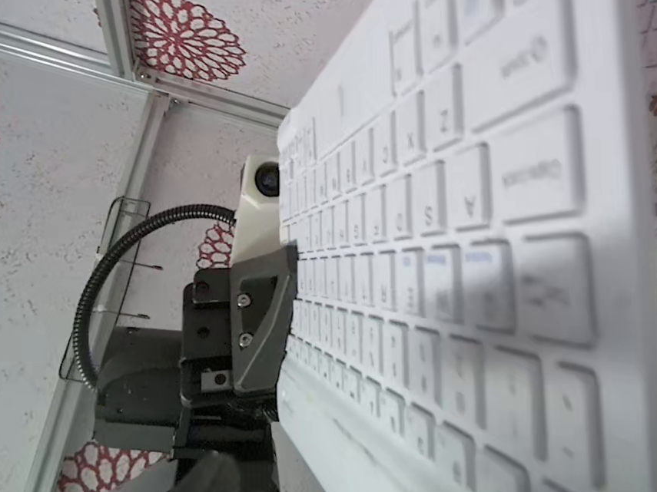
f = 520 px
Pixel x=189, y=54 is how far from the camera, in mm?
Pixel x=189, y=54 sits about 819 mm away.
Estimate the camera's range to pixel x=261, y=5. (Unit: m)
Close to 0.683 m.
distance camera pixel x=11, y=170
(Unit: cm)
Looks like 83.4 cm.
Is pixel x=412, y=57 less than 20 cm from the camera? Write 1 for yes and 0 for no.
1
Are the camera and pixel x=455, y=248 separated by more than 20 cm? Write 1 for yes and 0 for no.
0
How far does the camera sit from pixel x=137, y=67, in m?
Looks like 0.862 m.
